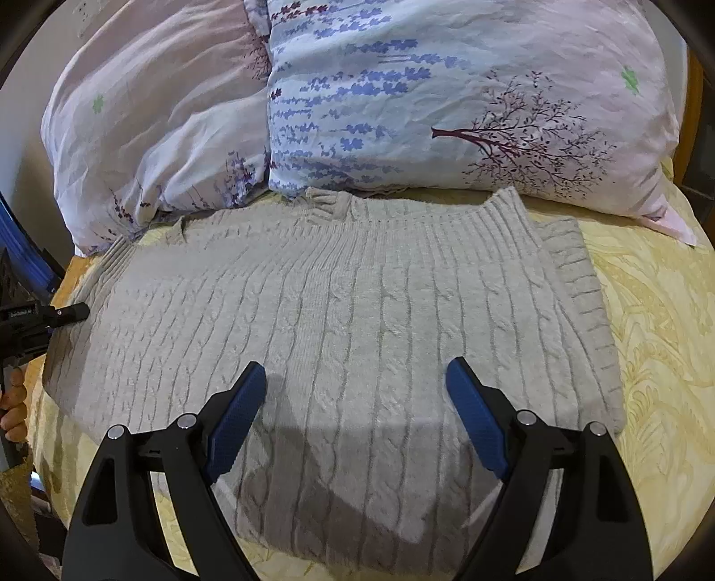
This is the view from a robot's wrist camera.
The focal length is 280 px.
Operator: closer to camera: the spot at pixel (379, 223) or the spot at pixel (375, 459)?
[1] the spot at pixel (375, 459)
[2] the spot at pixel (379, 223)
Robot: [1] the spot at pixel (375, 459)
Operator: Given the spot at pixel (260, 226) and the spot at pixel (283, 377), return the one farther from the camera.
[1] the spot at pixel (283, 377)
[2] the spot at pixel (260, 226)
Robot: [2] the spot at pixel (260, 226)
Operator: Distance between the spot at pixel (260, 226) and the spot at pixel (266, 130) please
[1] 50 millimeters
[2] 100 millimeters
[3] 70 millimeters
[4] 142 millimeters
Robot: [2] 100 millimeters
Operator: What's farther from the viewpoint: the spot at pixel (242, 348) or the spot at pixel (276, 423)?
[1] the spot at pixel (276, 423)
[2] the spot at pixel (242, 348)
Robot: [2] the spot at pixel (242, 348)
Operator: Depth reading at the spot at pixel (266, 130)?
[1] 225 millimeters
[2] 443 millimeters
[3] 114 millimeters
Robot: [1] 225 millimeters
